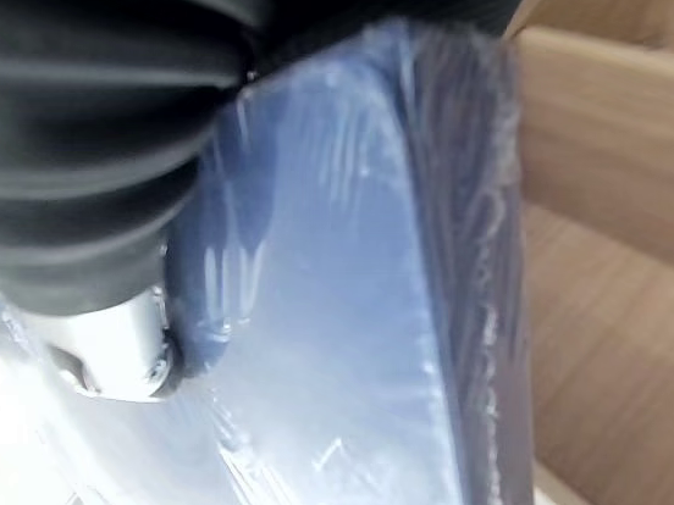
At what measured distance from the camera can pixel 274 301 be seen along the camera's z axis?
8.1 centimetres

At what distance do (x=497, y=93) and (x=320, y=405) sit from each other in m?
0.073

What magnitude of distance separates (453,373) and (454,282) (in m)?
0.023

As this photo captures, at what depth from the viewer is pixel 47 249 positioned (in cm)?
6.2

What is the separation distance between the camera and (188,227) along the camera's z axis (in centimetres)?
8.0

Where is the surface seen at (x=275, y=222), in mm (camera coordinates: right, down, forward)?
(-12, -6, 70)

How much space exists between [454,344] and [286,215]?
55 mm

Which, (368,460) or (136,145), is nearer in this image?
(136,145)

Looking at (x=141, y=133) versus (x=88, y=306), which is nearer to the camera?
(x=141, y=133)

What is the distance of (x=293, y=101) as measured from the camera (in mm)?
57

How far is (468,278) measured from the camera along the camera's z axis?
95 mm

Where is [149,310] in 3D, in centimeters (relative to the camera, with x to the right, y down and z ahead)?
(-4.7, 1.4, 8.9)

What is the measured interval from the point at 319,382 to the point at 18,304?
0.068 m

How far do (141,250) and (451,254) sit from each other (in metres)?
0.070

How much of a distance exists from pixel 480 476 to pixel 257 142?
0.102 m

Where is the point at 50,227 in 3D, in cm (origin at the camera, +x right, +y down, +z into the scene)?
(-4.8, -0.4, 6.0)

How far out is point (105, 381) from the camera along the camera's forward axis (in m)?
0.094

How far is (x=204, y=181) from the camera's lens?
0.238 feet

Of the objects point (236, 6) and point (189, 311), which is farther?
point (189, 311)

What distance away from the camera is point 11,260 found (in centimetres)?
6.3

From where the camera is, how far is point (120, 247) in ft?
0.227
